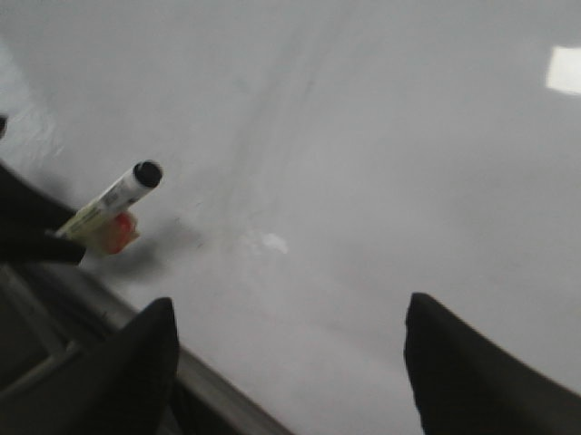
The TCP must translate sideways to align with the marker located at (142,178), by 0.085 m left.
The fingertips would come level with the marker located at (142,178) after a forward move of 0.146 m.
